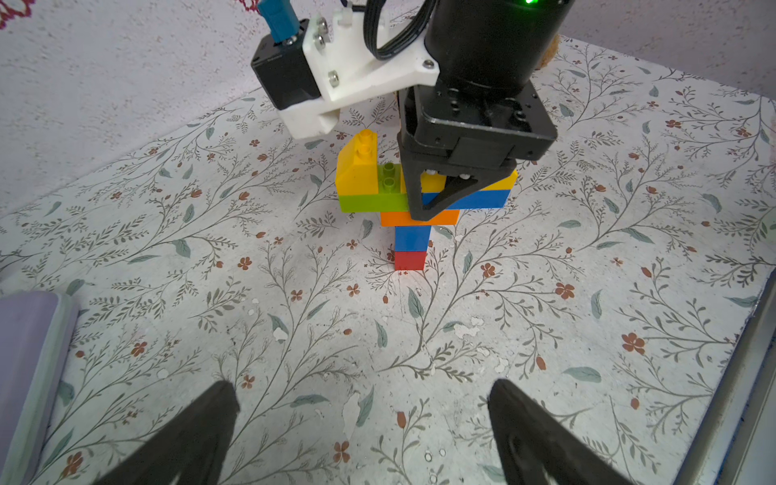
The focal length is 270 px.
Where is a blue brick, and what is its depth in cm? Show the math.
Pixel: (413, 236)
Endpoints: (395, 238), (429, 238)
Apparent span = 429 - 395 = 34 px
Actual span ≈ 3.1 cm
Distance from the camera = focal length * actual span / apparent span = 270 * 3.1 / 34 = 24.6 cm
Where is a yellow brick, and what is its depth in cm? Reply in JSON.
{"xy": [357, 160], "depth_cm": 17.5}
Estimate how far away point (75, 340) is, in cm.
28.7
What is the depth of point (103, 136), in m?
0.439
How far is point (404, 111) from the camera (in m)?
0.150
